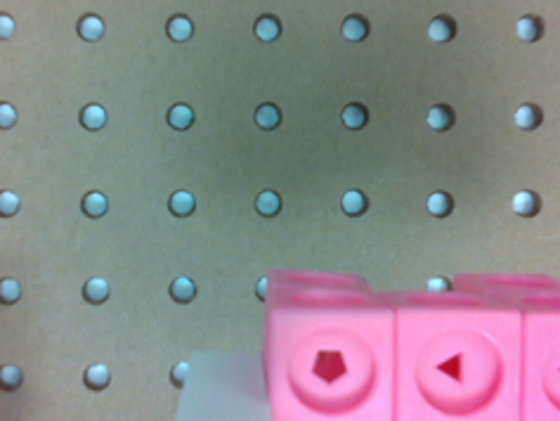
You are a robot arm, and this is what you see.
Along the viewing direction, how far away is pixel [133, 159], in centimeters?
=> I'd say 20.8 cm.
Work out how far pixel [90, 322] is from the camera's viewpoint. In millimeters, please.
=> Close to 212 mm.
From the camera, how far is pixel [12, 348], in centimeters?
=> About 21.1 cm from the camera.
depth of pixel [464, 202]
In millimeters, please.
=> 216 mm from the camera.
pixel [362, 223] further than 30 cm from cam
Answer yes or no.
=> no
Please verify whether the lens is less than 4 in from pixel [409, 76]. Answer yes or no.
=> no
